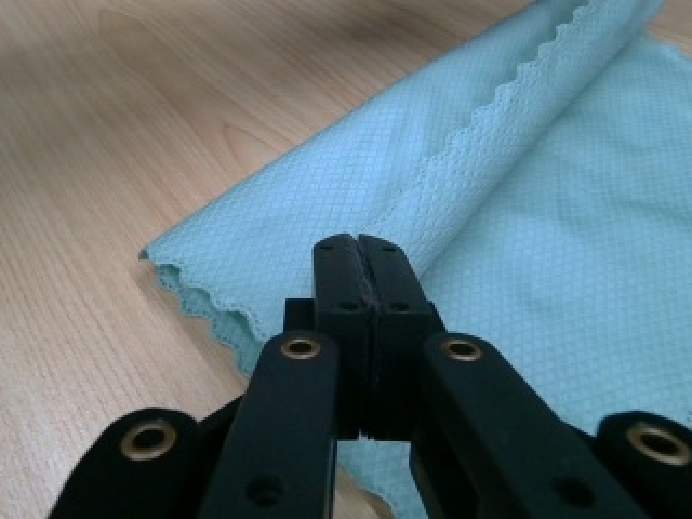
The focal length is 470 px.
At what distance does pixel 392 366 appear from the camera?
0.260 feet

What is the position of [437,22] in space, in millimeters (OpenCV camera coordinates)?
(47, -123, 247)

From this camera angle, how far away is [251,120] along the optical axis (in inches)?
7.70

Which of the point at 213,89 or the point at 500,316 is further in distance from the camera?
the point at 213,89

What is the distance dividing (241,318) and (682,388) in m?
0.120

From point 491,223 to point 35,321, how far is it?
15.0 centimetres

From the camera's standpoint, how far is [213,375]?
12.8 cm

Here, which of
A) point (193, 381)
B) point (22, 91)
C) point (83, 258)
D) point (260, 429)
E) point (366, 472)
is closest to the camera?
point (260, 429)

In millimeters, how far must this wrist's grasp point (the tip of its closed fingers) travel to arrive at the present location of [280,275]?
25

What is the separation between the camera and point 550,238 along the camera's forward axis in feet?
0.530

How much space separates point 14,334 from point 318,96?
0.148 metres

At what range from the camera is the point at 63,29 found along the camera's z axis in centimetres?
23.6

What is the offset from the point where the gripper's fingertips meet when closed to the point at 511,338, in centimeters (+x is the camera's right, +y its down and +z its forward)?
(4.4, 1.5, 2.0)

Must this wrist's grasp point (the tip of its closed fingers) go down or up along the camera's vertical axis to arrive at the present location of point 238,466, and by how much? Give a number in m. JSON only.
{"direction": "down", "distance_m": 0.016}

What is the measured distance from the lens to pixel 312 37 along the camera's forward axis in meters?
0.235

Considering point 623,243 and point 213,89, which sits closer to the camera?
point 623,243

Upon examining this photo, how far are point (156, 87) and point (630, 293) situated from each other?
203 mm

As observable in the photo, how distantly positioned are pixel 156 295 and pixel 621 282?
5.73 inches

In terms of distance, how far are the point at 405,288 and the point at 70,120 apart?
180mm

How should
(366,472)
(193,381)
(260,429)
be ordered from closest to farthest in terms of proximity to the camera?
(260,429)
(366,472)
(193,381)

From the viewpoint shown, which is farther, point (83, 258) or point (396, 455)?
point (83, 258)

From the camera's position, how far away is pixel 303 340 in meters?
0.074

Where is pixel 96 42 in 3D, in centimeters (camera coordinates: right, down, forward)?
(-12.7, -11.1, 22.9)

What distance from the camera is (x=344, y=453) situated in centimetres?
9.7

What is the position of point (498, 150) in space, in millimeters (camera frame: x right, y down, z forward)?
(49, -36, 157)

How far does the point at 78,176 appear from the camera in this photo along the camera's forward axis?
17.3 cm

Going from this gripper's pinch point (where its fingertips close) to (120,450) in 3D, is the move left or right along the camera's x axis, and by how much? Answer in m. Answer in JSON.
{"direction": "left", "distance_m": 0.028}
